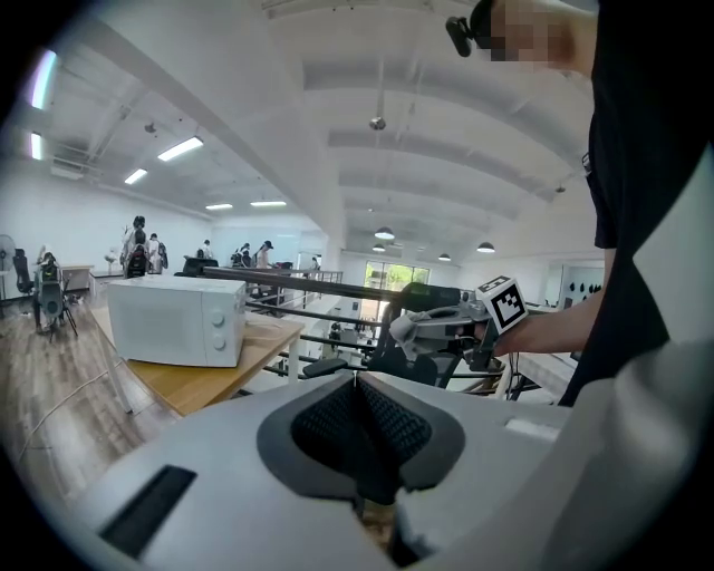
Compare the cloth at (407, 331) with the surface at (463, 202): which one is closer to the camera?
the cloth at (407, 331)
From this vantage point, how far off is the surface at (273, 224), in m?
5.35 metres
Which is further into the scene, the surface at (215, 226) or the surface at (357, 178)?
the surface at (215, 226)
